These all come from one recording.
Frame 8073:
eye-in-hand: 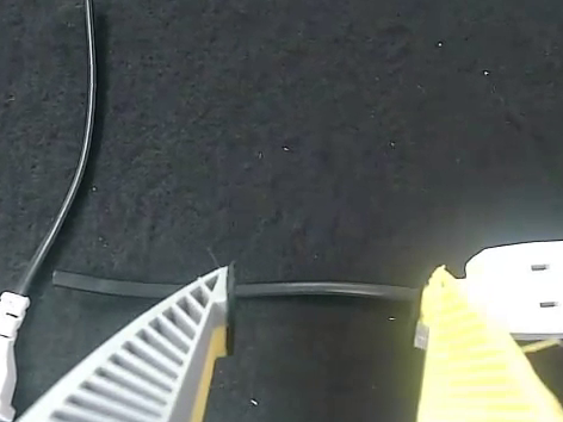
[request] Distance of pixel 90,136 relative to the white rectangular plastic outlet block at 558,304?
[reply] approx. 17.4 centimetres
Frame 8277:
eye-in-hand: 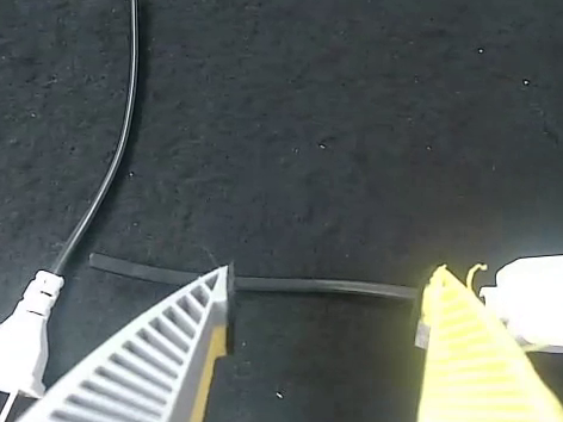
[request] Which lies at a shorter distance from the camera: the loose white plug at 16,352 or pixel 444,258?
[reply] the loose white plug at 16,352
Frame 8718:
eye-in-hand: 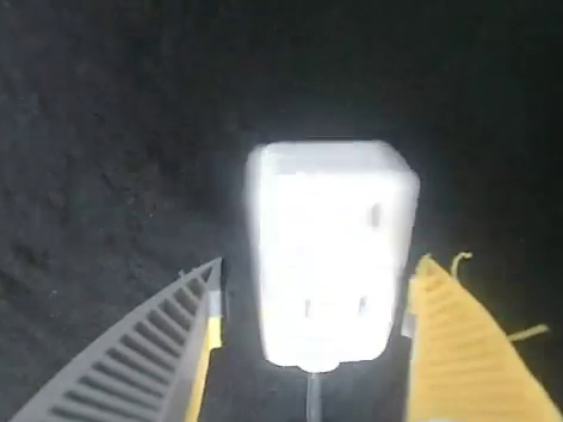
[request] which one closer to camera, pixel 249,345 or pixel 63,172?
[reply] pixel 63,172
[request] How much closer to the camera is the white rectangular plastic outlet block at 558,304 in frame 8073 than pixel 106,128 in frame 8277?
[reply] 4.2 centimetres
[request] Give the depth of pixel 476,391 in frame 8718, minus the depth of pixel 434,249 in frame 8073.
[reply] -10.8 centimetres
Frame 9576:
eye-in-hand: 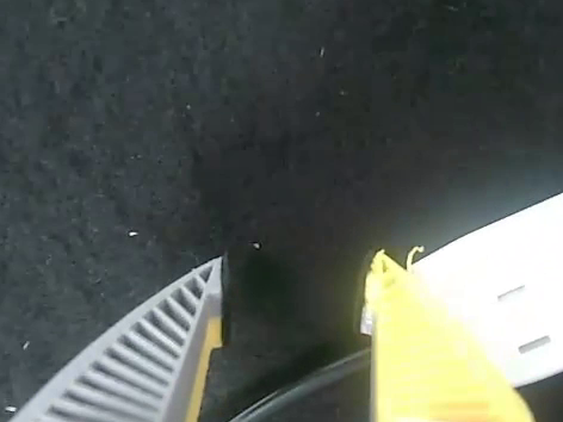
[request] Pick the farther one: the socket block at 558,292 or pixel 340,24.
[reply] pixel 340,24
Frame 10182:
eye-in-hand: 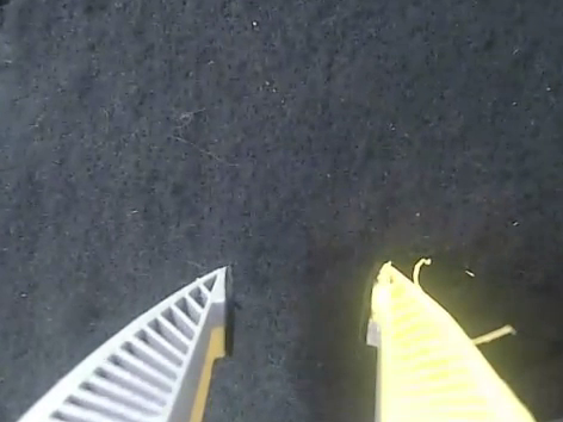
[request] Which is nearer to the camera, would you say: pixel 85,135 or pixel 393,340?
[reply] pixel 393,340
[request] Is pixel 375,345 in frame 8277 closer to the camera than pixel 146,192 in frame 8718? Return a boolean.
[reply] false
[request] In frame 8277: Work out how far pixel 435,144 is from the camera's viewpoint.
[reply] approx. 21.3 centimetres
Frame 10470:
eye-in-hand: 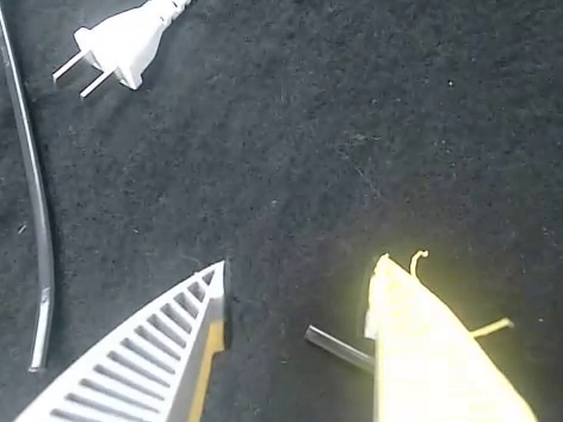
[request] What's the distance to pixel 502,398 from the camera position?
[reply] approx. 8.6 centimetres
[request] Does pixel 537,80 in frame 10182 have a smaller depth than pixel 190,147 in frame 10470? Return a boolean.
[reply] true
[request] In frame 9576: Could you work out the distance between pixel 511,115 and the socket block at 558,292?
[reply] approx. 4.6 centimetres
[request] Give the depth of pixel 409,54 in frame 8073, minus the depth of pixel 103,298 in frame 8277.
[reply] 4.6 centimetres
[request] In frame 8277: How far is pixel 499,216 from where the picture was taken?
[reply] approx. 20.1 centimetres
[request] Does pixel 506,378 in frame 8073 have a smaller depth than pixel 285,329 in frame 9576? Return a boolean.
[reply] true
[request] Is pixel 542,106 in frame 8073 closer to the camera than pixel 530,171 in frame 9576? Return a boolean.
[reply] false
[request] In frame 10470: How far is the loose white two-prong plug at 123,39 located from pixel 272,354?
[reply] approx. 10.8 centimetres
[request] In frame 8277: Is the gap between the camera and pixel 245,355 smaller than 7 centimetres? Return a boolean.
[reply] false
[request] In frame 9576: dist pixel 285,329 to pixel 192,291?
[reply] approx. 3.2 centimetres
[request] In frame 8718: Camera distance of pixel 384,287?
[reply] approx. 11.8 centimetres
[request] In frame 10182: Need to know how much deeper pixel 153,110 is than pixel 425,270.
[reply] approx. 2.5 centimetres
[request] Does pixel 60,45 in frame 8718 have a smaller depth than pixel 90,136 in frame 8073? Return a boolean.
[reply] true
